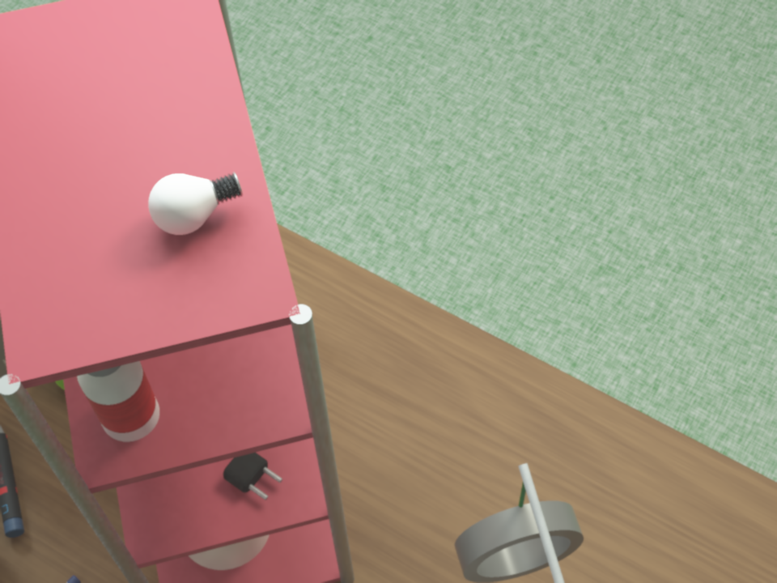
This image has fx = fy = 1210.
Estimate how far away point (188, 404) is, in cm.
88.6
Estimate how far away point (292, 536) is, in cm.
118.2
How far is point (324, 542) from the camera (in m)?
1.178
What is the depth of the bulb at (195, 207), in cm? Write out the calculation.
True span ≈ 3.2 cm
Edge pixels: (194, 176), (196, 228)
Span in the image = √((196 − 194)² + (228 − 176)²) = 52 px
Distance = focal length × true span / span in the image = 1210 × 3.2 / 52 = 74.5 cm
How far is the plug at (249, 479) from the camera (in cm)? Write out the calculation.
True span ≈ 3.3 cm
Edge pixels: (241, 491), (264, 459)
Span in the image = √((264 − 241)² + (491 − 459)²) = 39 px
Distance = focal length × true span / span in the image = 1210 × 3.3 / 39 = 102.4 cm
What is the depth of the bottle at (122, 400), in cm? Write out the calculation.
True span ≈ 4.1 cm
Edge pixels: (94, 413), (151, 388)
Span in the image = √((151 − 94)² + (413 − 388)²) = 62 px
Distance = focal length × true span / span in the image = 1210 × 4.1 / 62 = 80.0 cm
